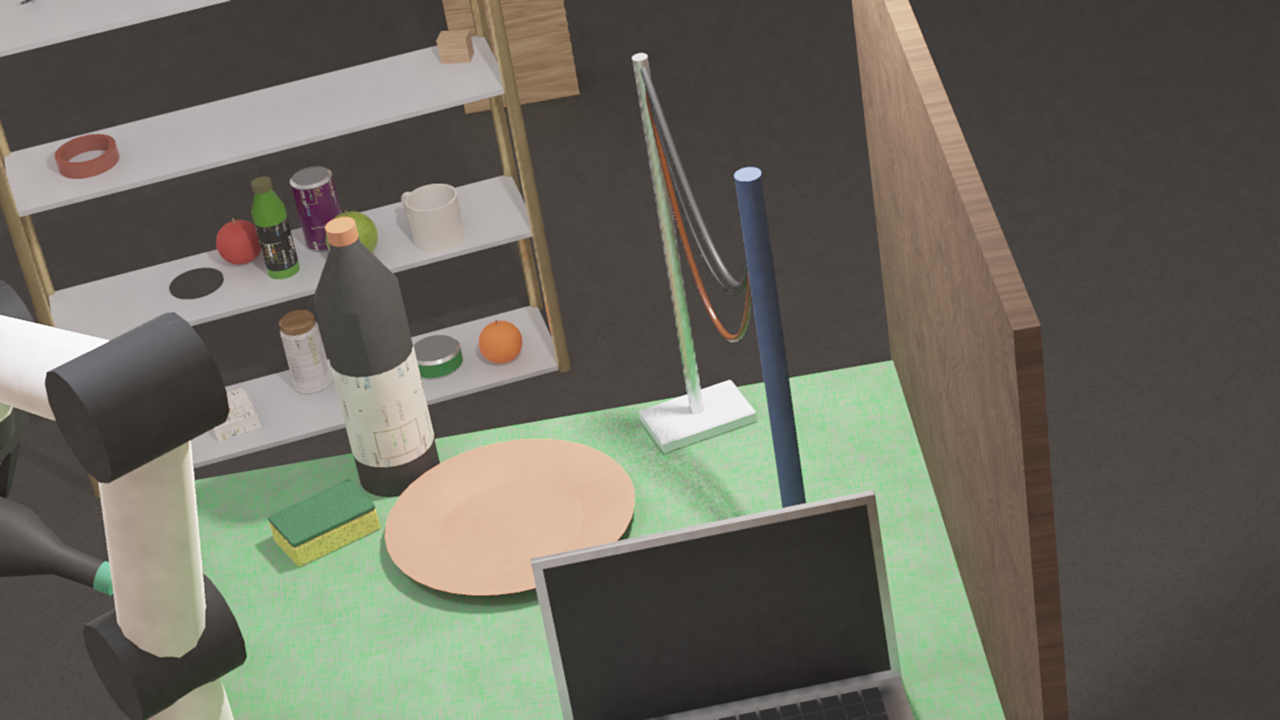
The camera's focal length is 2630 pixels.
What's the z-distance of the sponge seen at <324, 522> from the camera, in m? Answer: Approximately 2.70 m
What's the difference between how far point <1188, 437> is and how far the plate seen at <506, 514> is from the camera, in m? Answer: Approximately 1.13 m
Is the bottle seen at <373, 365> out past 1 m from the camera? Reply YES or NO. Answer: YES
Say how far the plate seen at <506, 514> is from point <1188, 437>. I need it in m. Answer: Approximately 1.47 m
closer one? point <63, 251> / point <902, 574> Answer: Point <902, 574>
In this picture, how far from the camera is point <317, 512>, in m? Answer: Approximately 2.72 m
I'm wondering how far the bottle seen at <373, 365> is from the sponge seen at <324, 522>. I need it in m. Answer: Approximately 0.17 m
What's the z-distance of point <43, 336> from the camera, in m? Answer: Approximately 2.22 m
